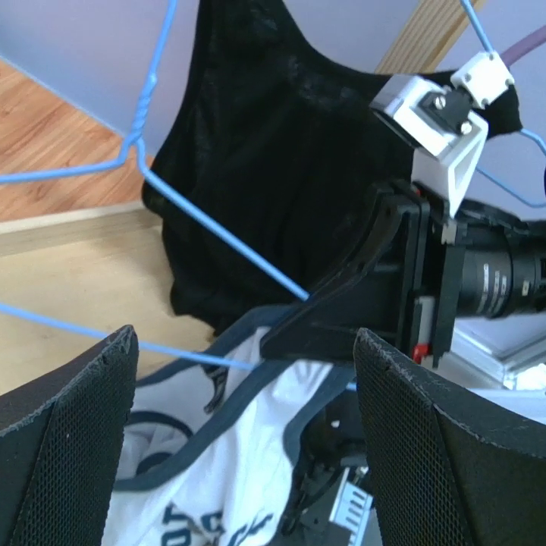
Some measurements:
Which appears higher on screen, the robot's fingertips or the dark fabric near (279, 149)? The dark fabric near (279, 149).
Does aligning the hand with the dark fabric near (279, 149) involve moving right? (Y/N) Y.
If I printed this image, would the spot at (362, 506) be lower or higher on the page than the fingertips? Lower.
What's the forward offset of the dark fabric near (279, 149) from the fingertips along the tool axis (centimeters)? 30.9
